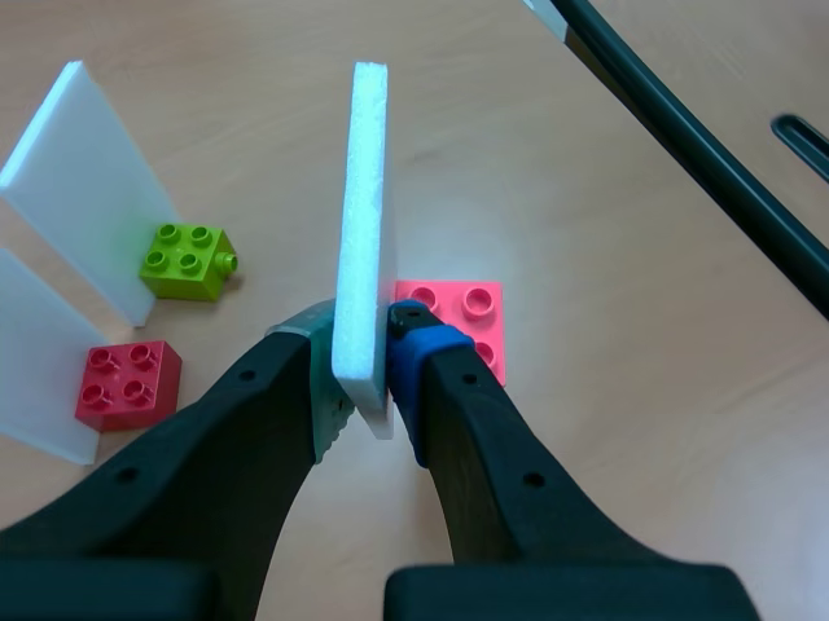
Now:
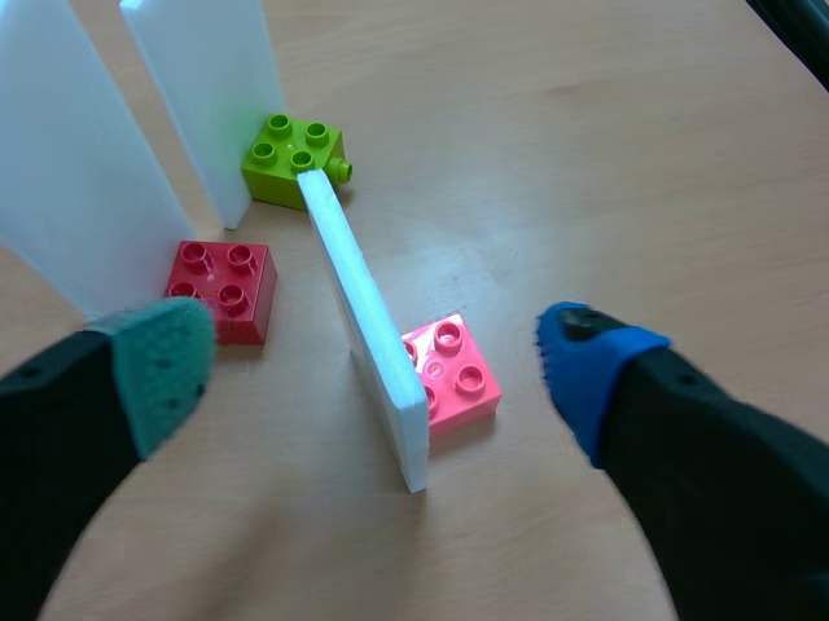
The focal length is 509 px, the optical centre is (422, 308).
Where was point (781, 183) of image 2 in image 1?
[610, 211]
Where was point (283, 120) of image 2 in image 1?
[170, 229]
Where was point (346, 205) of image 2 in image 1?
[237, 291]
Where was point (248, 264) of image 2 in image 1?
[148, 359]
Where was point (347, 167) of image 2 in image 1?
[231, 259]
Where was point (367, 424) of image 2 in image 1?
hidden
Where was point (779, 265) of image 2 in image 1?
[609, 285]
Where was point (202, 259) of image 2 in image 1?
[108, 361]
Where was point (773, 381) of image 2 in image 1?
[605, 387]
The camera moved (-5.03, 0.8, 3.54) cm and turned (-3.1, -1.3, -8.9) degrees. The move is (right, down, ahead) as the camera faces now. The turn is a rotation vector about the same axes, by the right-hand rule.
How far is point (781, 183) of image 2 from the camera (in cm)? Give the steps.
Same point in image 1: (610, 211)
Lens distortion: small
Corrected for the turn = (610, 211) rotated by (3.1, 1.3, 8.9) degrees = (640, 213)
Shift in x = 640 - 781 = -141 px
Pixels from centre = 640 - 422 = 218 px
Depth = (focal length × move right - pixels from centre × move ahead) / shift = (509 × (-5.03) - 218 × 3.54) / (-141) = (-2560.27 - 771.72) / (-141) = -3331.99 / (-141) = 23.6 cm
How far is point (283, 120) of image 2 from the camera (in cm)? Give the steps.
Same point in image 1: (170, 229)
Lens distortion: small
Corrected for the turn = (170, 229) rotated by (3.1, 1.3, 8.9) degrees = (199, 164)
Shift in x = 199 - 283 = -84 px
Pixels from centre = 199 - 422 = -223 px
Depth = (focal length × move right - pixels from centre × move ahead) / shift = (509 × (-5.03) - (-223) × 3.54) / (-84) = (-2560.27 - (-789.42)) / (-84) = -1770.85 / (-84) = 21.1 cm
